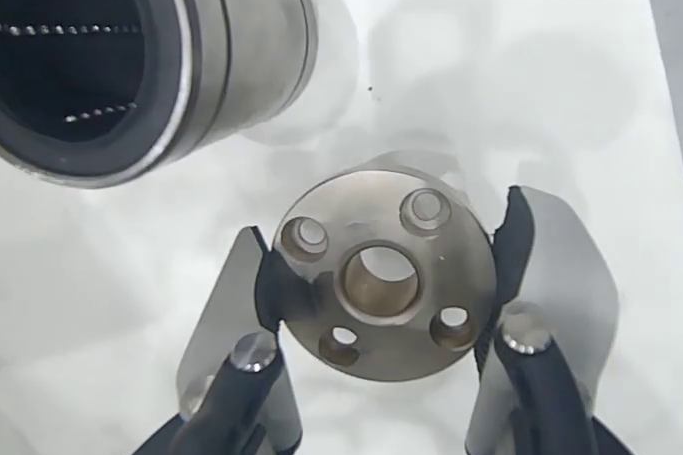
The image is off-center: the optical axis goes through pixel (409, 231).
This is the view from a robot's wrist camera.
Q1. Give the 3D coordinates of the dark-bored metal bushing relative to the camera origin, in inches, with the axis convention x right, y up, z backward.
A1. (-2.5, 1.7, -4.0)

Q2. Along the camera axes (x right, y up, z backward), how far is the round metal flange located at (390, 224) from the camera in each direction? Give signed values in inches.
A2. (-0.1, 0.1, -4.2)

